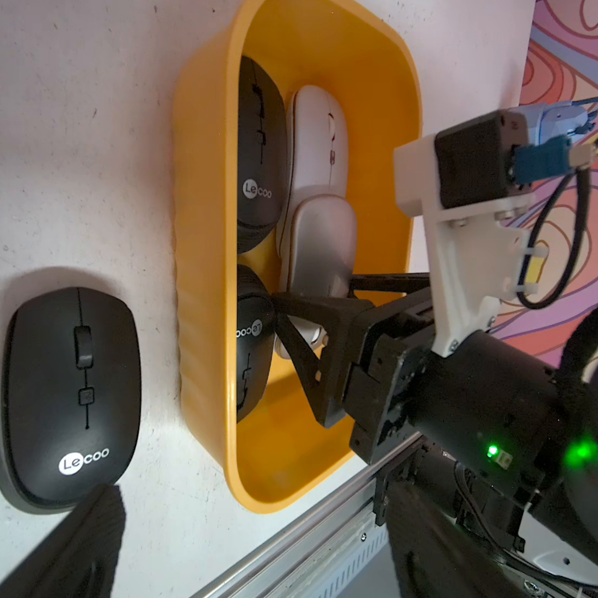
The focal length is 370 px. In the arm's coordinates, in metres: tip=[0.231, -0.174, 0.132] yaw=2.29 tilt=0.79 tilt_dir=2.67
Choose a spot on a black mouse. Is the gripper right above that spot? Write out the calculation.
Black mouse: at (71, 392)
Spot straight below the gripper: (108, 388)
Gap right in the picture ~ -0.015 m
Gap up in the picture ~ 0.003 m
Picture right, in the arm's axes = (cos(yaw), sin(yaw)) = (cos(2.29), sin(2.29)) = (-0.659, 0.752)
Picture up, in the arm's axes = (-sin(yaw), cos(yaw)) = (-0.752, -0.659)
Move = gap right * picture right + gap up * picture up = -0.015 * (-0.659, 0.752) + 0.003 * (-0.752, -0.659) = (0.008, -0.013) m
Goal = tip + move = (0.231, -0.174) + (0.008, -0.013) = (0.239, -0.187) m
Length of the move = sqrt(0.008**2 + (-0.013)**2) = 0.015 m
Lined up (within 0.02 m)? 0.015 < 0.02, so yes
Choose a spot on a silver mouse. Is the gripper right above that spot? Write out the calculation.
Silver mouse: at (322, 244)
Spot straight below the gripper: (108, 388)
Gap right in the picture ~ 0.143 m
Gap up in the picture ~ 0.053 m
Picture right, in the arm's axes = (cos(yaw), sin(yaw)) = (cos(2.29), sin(2.29)) = (-0.659, 0.752)
Picture up, in the arm's axes = (-sin(yaw), cos(yaw)) = (-0.752, -0.659)
Move = gap right * picture right + gap up * picture up = 0.143 * (-0.659, 0.752) + 0.053 * (-0.752, -0.659) = (-0.134, 0.073) m
Goal = tip + move = (0.231, -0.174) + (-0.134, 0.073) = (0.097, -0.101) m
Length of the move = sqrt((-0.134)**2 + 0.073**2) = 0.153 m
Lined up (within 0.02 m)? 0.153 >= 0.02, so no
